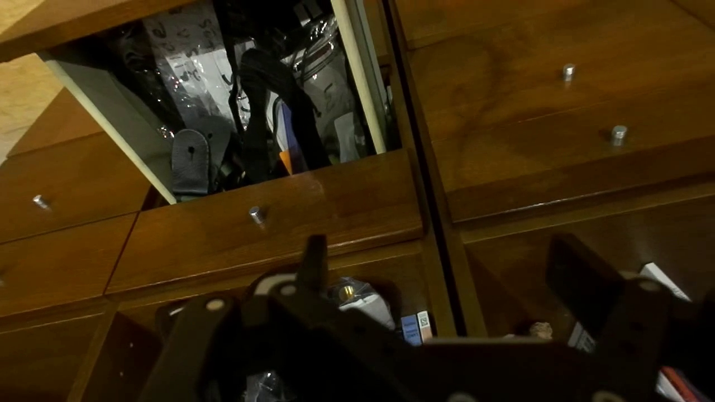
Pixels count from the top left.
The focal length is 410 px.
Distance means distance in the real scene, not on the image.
- how far away is the point at column 5, row 175 from the point at column 149, row 291
Roughly is fine. Spell it out.
- forty-eight centimetres
- From where this photo was taken, how far away is the point at column 5, row 175? Roughly is fine. Spell it out.
- seventy centimetres
- depth of the point at column 147, row 245
Roughly is fine. Spell it out.
- forty-eight centimetres
